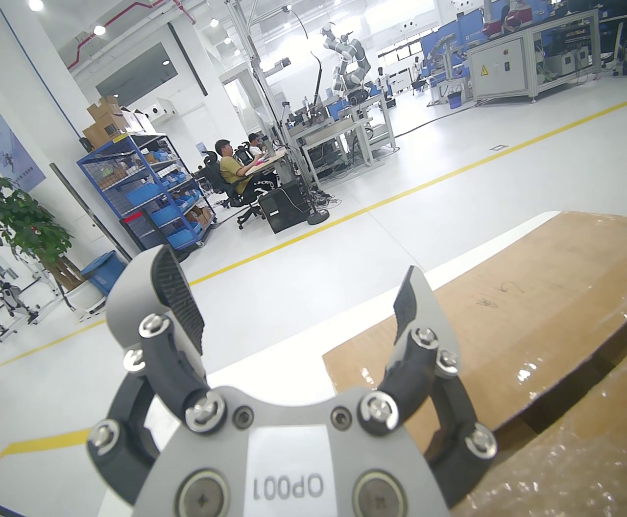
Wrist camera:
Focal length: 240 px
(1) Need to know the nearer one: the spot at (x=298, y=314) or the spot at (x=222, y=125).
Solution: The spot at (x=298, y=314).
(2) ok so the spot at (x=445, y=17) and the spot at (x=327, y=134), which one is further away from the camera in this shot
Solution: The spot at (x=445, y=17).
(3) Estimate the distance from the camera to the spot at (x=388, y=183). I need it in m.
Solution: 2.64 m.
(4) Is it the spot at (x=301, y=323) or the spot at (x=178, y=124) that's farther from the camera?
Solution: The spot at (x=178, y=124).
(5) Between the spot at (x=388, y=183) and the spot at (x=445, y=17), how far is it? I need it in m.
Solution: 5.57 m.
